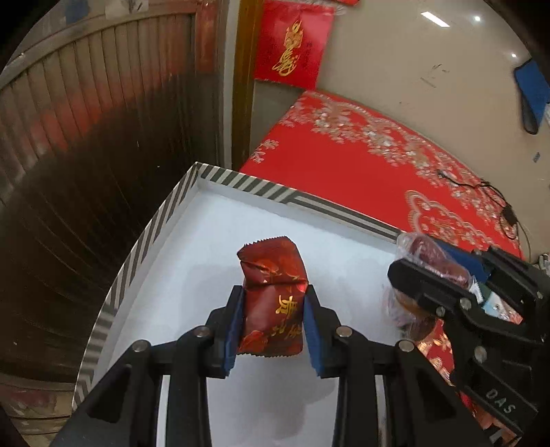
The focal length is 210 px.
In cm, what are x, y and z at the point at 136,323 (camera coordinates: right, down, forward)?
(-10.8, 6.8, 13.3)

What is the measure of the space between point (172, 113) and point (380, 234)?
407mm

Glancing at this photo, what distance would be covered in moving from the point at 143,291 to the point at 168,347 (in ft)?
0.32

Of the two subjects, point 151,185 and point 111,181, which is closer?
point 111,181

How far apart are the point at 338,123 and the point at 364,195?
0.19 metres

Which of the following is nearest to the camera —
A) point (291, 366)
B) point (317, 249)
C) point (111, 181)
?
point (291, 366)

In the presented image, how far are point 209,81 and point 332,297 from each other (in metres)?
0.52

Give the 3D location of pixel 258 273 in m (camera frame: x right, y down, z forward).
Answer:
(-0.007, 0.019, 0.107)

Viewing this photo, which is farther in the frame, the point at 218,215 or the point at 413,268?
the point at 218,215

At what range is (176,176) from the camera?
0.44 m

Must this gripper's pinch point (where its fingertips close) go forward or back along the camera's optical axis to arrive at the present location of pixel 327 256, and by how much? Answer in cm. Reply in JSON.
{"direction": "forward", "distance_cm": 5.9}

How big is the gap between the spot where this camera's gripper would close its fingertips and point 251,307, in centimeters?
2.9

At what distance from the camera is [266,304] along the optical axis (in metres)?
0.10

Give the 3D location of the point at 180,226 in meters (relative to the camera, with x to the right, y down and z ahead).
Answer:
(-0.085, -0.010, 0.184)

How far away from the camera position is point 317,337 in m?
0.08

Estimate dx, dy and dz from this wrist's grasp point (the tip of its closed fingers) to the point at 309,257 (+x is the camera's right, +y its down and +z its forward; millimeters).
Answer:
(34, -17, 56)

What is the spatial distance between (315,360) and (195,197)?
0.595ft

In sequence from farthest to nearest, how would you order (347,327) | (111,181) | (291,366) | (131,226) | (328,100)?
(328,100)
(131,226)
(111,181)
(291,366)
(347,327)

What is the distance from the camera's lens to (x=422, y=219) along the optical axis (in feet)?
0.81

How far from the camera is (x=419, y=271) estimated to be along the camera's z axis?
8.7 centimetres

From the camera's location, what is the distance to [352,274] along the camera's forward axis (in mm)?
183

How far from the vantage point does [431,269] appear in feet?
0.30

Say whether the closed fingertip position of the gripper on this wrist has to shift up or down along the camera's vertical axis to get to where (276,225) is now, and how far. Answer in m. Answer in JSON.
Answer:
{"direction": "up", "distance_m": 0.046}

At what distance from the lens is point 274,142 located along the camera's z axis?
0.907 feet

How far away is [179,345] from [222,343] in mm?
17

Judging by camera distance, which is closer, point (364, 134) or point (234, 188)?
point (234, 188)

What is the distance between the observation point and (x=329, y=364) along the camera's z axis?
0.214ft
